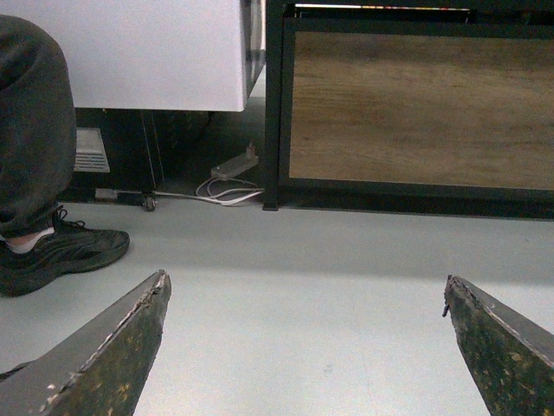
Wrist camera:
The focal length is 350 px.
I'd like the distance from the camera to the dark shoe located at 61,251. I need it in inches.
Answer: About 33 in from the camera.
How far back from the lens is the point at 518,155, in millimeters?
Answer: Roughly 956 mm.
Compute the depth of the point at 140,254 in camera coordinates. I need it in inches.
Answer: Its depth is about 35 in.
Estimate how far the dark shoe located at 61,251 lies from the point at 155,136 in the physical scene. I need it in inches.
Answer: Estimated: 17 in.
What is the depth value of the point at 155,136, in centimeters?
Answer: About 107 cm from the camera.
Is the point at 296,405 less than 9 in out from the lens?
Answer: No.
